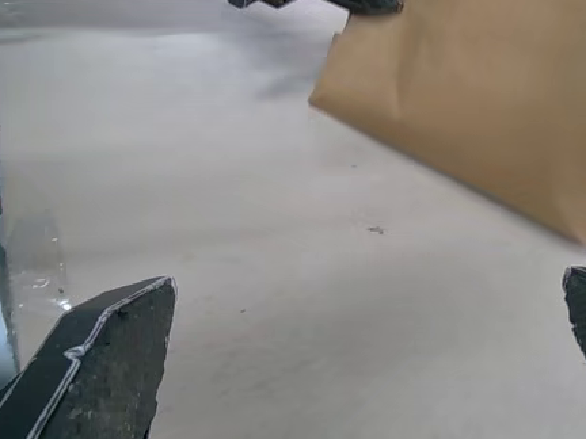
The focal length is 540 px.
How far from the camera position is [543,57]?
10.95 inches

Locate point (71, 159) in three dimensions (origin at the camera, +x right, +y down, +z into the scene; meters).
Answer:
(-0.113, -0.031, 0.278)

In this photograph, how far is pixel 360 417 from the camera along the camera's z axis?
200 millimetres

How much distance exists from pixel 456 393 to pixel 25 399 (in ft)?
0.61

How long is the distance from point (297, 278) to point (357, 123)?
0.13 m

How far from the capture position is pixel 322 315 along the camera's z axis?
0.763 ft

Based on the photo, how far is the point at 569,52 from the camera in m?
0.27

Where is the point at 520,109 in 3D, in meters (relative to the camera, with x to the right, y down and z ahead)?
(0.126, -0.062, 0.291)

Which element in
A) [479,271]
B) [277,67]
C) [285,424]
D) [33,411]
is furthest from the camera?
[277,67]

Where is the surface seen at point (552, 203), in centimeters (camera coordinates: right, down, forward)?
(14.9, -0.9, 29.8)

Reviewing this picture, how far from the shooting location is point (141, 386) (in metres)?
0.09

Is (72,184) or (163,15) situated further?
(163,15)

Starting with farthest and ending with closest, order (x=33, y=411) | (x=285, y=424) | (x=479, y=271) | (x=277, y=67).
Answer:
(x=277, y=67), (x=479, y=271), (x=285, y=424), (x=33, y=411)

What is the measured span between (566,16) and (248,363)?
0.762 feet

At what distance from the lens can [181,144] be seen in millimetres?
299

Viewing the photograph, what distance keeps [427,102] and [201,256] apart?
0.17 metres

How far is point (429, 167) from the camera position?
12.62 inches

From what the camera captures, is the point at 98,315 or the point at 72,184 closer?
the point at 98,315

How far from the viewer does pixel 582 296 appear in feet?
0.31

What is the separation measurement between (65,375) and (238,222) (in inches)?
7.87

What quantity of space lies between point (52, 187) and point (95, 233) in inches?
1.47

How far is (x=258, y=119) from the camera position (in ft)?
1.07

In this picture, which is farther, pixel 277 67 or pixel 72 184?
pixel 277 67
